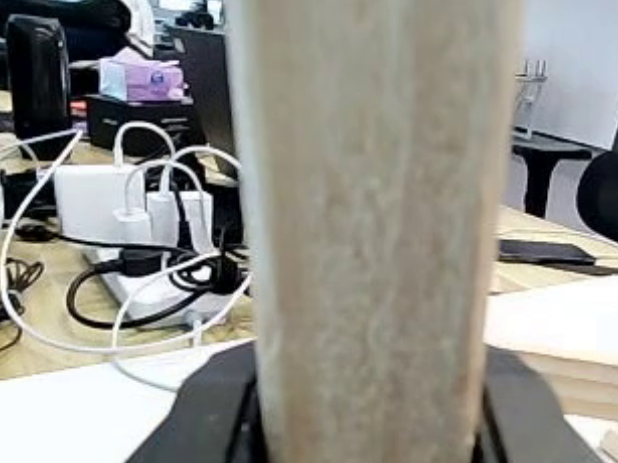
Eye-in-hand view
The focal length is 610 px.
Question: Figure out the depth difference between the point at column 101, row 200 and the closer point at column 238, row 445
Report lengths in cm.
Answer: 53.5 cm.

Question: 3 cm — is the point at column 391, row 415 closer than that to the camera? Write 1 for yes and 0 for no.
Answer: 0

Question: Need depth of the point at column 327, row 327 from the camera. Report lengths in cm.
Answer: 6.0 cm.

